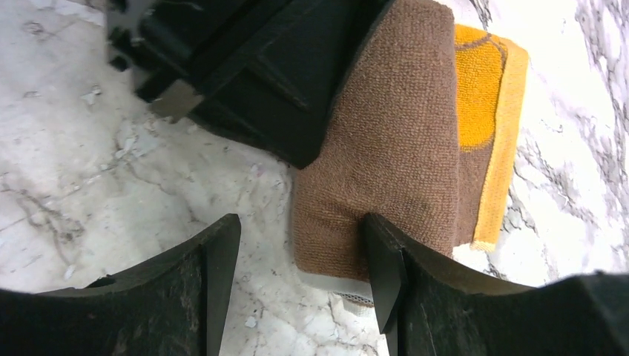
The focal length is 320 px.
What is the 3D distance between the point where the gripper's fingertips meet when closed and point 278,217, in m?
0.021

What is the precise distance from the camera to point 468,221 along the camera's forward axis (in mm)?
193

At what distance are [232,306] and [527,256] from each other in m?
0.218

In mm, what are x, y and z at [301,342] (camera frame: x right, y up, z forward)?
(-8, -88, 174)

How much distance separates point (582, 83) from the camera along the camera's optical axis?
25.9cm

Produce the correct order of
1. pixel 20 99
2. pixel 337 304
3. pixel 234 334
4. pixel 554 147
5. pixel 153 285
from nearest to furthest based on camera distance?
pixel 153 285 < pixel 20 99 < pixel 234 334 < pixel 337 304 < pixel 554 147

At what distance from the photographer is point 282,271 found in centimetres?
16.8

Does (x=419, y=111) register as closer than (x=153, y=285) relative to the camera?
No

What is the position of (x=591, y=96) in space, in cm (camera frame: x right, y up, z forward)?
(22.9, 7.0, 26.4)

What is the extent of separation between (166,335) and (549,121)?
28.5 centimetres

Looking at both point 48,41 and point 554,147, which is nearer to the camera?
point 48,41

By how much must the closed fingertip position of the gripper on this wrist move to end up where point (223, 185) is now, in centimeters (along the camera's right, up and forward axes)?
(-3.8, 1.6, 0.5)

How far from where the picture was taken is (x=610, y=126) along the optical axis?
0.277 m

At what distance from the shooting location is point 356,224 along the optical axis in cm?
14.6

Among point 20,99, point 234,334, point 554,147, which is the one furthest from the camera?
point 554,147

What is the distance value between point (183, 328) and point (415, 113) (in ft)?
0.376

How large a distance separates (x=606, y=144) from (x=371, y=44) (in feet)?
0.894

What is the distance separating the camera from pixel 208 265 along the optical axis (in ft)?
0.335

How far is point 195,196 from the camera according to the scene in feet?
0.490

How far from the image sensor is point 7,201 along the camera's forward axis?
12.3cm

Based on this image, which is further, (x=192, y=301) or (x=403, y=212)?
(x=403, y=212)

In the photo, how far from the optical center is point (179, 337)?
0.081 metres

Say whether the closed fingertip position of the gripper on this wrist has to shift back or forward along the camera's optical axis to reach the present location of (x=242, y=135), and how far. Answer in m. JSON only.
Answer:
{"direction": "back", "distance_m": 0.038}

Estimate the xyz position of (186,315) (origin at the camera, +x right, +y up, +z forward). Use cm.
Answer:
(-3.5, -3.6, 8.6)

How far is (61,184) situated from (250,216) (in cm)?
7.9

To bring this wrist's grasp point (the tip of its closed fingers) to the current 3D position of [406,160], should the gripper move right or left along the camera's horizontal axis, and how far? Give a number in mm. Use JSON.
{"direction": "right", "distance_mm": 46}

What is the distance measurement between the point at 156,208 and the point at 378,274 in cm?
10.0
